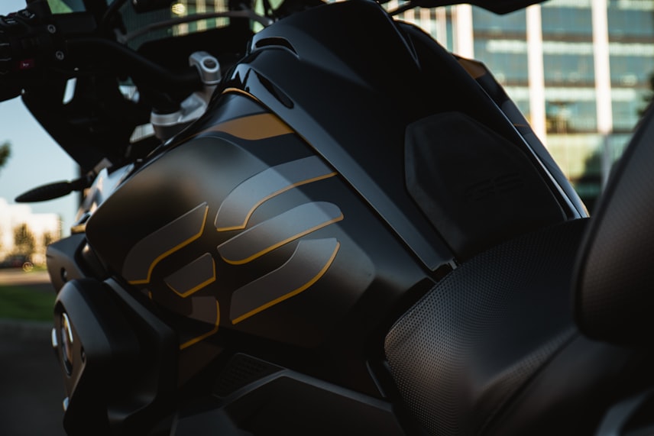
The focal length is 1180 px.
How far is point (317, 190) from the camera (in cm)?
132.9
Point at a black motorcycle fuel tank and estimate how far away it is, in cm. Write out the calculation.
Pixel: (318, 191)
Endpoints: (127, 282), (490, 103)
Apparent span = √((490 − 127)² + (282 − 103)²) = 405 px
Physical span ≈ 46.0 cm
Distance from the camera = focal length × physical span / apparent span = 1180 × 46.0 / 405 = 134.0 cm
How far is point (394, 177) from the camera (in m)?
1.329
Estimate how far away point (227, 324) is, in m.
1.340
